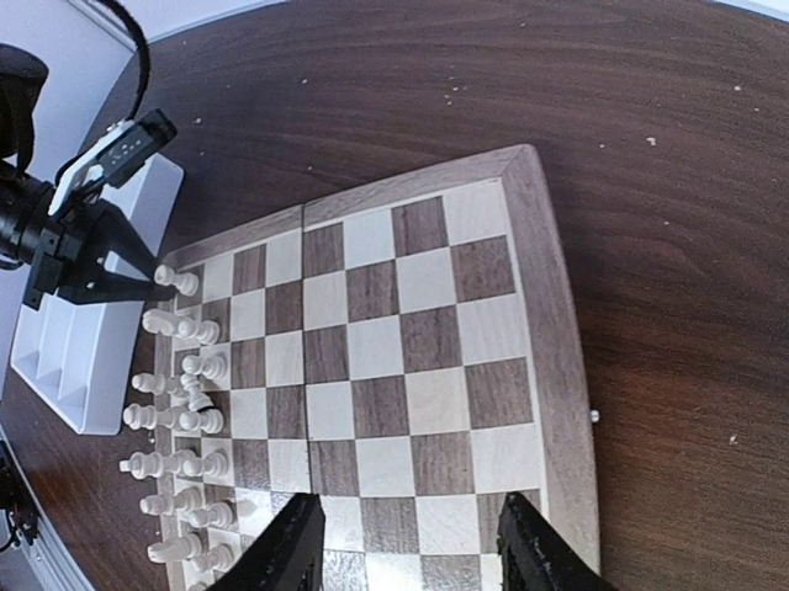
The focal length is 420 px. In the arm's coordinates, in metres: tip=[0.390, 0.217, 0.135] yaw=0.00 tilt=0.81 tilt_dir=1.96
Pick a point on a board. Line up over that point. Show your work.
Board: pixel (403, 384)
Where the gripper would land: (485, 472)
Offset right in the image ≈ -0.038 m
Offset up in the image ≈ 0.044 m
Image right, in the arm's axes = (cos(yaw), sin(yaw)) = (cos(0.00), sin(0.00)) = (1.000, 0.000)
Image up, in the arm's axes = (-sin(yaw), cos(yaw)) = (0.000, 1.000)
Move = offset right × image right + offset up × image up = -0.038 × (1.000, 0.000) + 0.044 × (0.000, 1.000) = (-0.038, 0.044) m
Goal = tip + move = (0.390, 0.217) + (-0.038, 0.044) = (0.352, 0.261) m
Length of the move = √((-0.038)² + 0.044²) = 0.058 m
Lined up already (within 0.02 m)? 0.058 ≥ 0.02, so no
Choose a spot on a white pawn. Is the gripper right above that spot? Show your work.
White pawn: pixel (185, 282)
Where the gripper would land: (485, 472)
Offset right in the image ≈ -0.196 m
Offset up in the image ≈ 0.117 m
Image right, in the arm's axes = (cos(yaw), sin(yaw)) = (cos(0.00), sin(0.00)) = (1.000, 0.000)
Image up, in the arm's axes = (-sin(yaw), cos(yaw)) = (0.000, 1.000)
Move = offset right × image right + offset up × image up = -0.196 × (1.000, 0.000) + 0.117 × (0.000, 1.000) = (-0.196, 0.117) m
Goal = tip + move = (0.390, 0.217) + (-0.196, 0.117) = (0.194, 0.334) m
Length of the move = √((-0.196)² + 0.117²) = 0.228 m
Lined up (within 0.02 m)? 0.228 ≥ 0.02, so no
